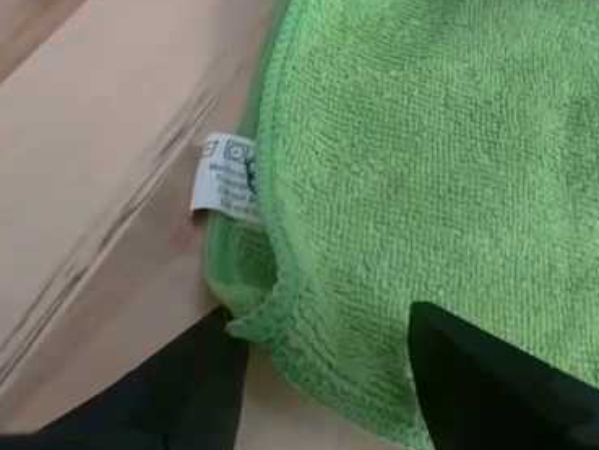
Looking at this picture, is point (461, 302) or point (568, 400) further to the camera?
point (461, 302)

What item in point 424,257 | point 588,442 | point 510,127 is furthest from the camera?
point 510,127

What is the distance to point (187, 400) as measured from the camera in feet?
0.214

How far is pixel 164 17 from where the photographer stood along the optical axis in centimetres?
13.5

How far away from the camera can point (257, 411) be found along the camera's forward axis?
0.341ft

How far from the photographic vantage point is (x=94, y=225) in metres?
0.110

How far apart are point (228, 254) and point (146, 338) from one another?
0.95 inches

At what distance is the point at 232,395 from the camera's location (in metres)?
0.090

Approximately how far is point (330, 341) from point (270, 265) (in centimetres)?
2.0

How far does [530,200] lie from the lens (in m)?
0.134

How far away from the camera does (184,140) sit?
122 millimetres

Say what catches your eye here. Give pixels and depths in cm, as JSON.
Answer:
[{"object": "white label", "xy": [226, 179], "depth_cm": 11.8}]

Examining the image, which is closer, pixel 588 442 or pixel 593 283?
pixel 588 442

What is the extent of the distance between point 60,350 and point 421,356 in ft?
0.224

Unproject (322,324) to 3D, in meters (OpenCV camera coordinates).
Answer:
(0.005, 0.020, 0.109)

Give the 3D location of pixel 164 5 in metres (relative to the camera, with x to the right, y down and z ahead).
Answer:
(-0.035, -0.057, 0.136)

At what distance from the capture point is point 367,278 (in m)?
0.117

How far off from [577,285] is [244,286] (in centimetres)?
8.0
